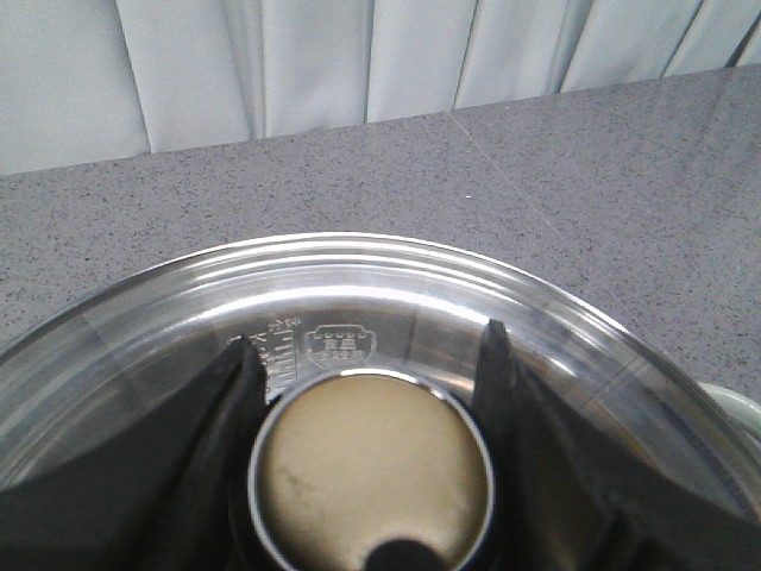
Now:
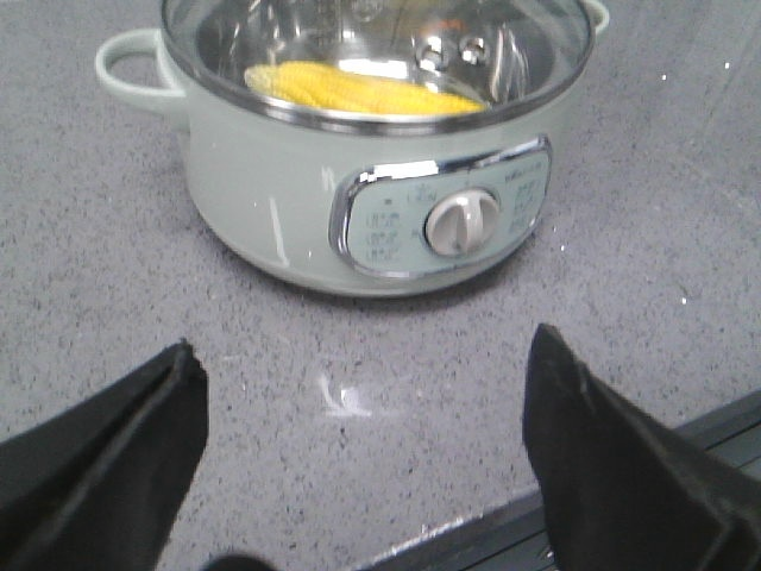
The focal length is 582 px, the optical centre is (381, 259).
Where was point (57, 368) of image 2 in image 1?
out of view
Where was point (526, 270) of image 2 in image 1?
out of view
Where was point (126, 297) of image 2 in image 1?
out of view
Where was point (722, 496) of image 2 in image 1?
on the gripper
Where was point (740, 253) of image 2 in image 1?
out of view
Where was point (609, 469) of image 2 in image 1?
on the gripper
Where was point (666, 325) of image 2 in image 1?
out of view
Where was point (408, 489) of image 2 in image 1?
out of view
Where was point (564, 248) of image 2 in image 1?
out of view
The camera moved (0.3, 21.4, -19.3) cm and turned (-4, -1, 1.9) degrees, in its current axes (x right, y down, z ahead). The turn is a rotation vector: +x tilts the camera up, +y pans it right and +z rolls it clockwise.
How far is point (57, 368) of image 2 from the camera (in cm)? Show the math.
Match in image 1: out of view, so can't triangulate
Depth: about 31.8 cm
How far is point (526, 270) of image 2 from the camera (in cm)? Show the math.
Match in image 1: out of view, so can't triangulate
Depth: about 38.1 cm
